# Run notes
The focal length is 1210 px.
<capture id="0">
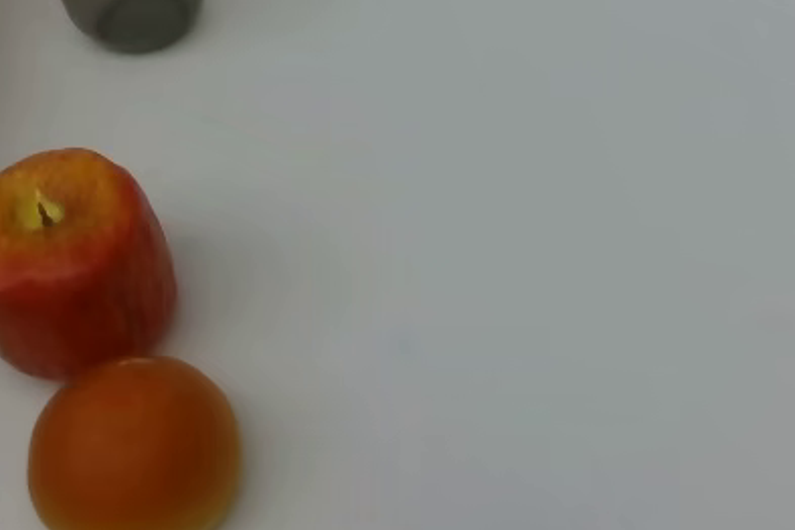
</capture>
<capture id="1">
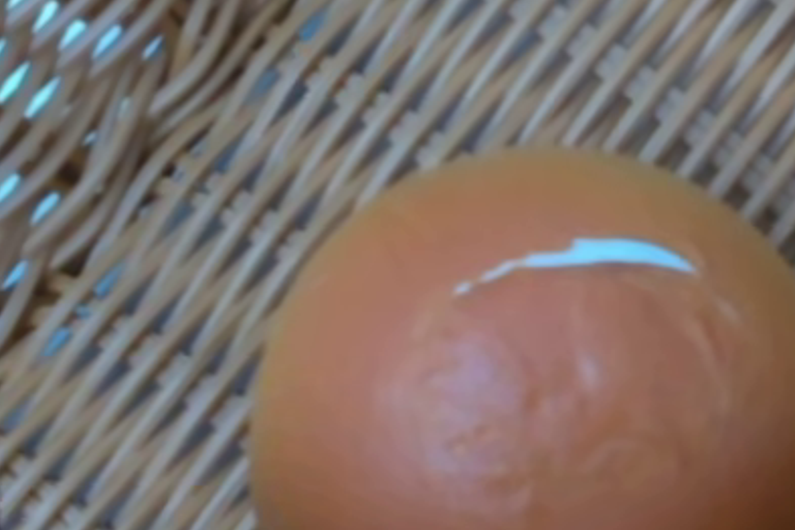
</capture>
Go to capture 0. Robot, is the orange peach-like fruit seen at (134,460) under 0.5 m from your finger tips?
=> yes
